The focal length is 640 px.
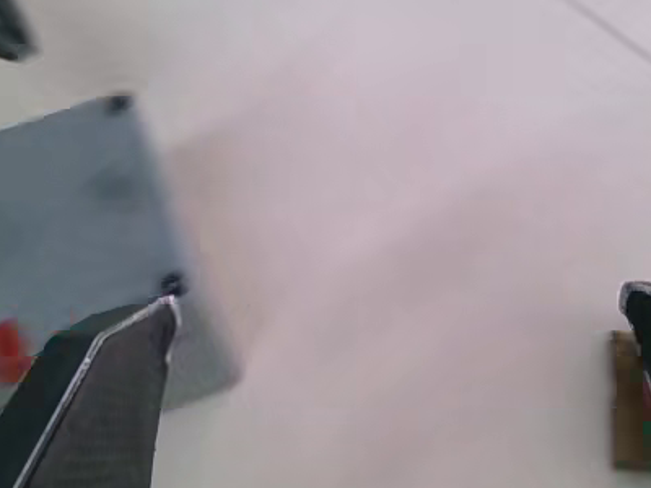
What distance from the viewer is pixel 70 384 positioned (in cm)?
6.7

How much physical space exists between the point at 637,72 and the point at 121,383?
0.238 m

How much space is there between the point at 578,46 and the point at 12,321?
0.742 ft

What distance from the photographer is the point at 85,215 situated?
0.163m

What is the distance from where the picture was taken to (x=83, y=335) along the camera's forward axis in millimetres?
76

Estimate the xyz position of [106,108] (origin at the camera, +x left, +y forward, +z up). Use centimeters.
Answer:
(6.1, 18.3, 3.8)

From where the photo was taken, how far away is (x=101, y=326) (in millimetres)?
80

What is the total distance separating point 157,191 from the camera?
16.6 cm

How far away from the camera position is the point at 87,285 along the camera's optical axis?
15.3cm

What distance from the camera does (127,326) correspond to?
0.083 m

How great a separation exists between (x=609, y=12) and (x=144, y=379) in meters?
0.255

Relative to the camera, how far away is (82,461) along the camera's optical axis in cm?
6.7

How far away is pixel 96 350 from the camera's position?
7.3 centimetres

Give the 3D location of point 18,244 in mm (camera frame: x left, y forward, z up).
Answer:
(75, 159, 0)

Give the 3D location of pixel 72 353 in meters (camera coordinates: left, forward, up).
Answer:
(0.028, 0.072, -0.012)

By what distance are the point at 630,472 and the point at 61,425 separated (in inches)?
6.28
